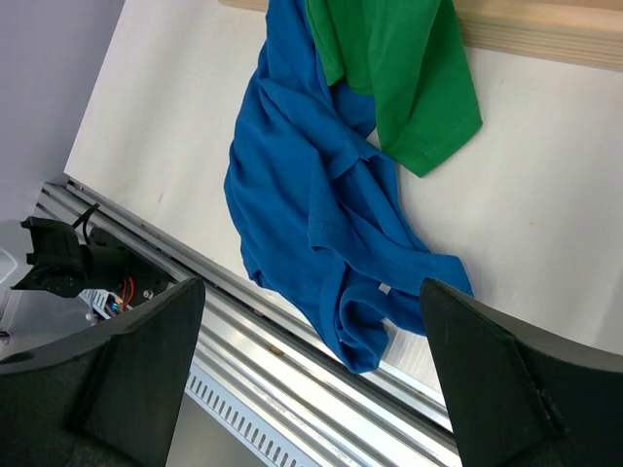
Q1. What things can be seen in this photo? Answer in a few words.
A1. Blue cloth, green cloth, white surface, metal rails, wooden edge, black gripper fingers

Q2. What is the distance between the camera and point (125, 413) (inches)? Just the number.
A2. 3

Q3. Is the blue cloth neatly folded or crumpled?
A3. The blue cloth is crumpled.

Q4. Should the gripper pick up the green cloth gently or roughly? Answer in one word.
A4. Gently

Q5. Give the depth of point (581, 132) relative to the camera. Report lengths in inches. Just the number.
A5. 12

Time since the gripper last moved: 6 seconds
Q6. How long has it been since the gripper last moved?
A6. 6 seconds

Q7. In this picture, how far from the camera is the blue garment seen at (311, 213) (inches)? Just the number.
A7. 15

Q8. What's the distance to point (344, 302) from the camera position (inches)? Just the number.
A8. 14

